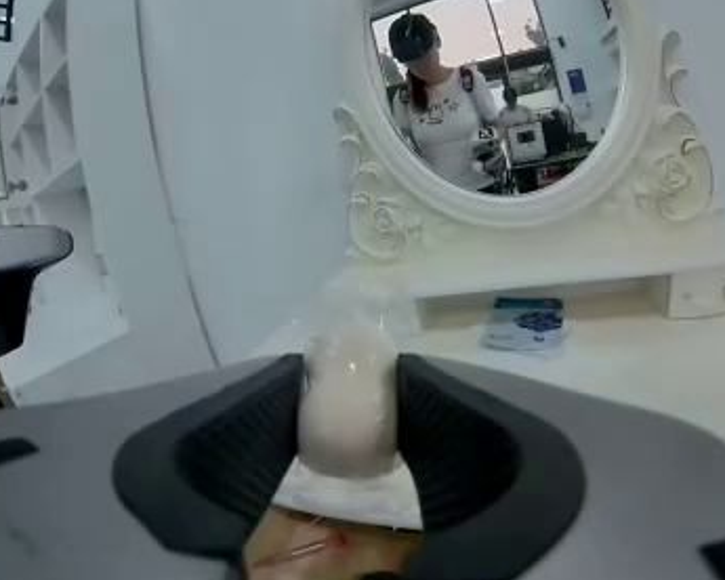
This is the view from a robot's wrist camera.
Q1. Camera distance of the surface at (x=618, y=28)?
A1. Maybe 31.6 centimetres.

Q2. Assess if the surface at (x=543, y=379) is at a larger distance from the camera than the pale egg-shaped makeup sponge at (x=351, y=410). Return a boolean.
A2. true

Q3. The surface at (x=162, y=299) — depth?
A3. It's roughly 91.0 centimetres from the lens.

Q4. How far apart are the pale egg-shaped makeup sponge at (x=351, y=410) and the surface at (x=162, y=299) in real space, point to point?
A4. My estimate is 101.1 centimetres.

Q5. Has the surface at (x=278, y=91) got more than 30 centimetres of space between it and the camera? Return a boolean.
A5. true

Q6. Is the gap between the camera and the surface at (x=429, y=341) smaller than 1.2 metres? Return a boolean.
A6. true

